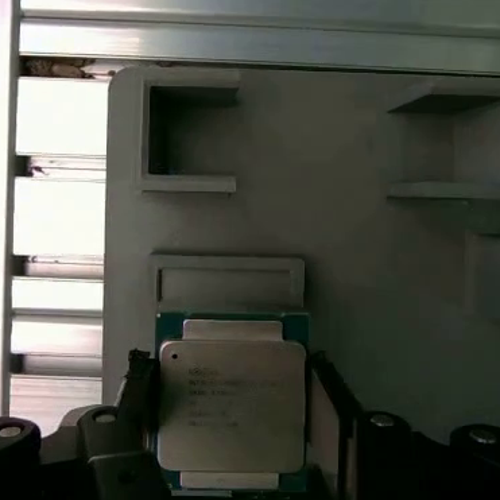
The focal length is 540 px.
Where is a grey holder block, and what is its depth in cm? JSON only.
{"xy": [465, 128], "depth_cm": 19.6}
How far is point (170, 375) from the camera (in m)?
0.153
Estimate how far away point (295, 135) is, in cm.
20.5
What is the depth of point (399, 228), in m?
0.206
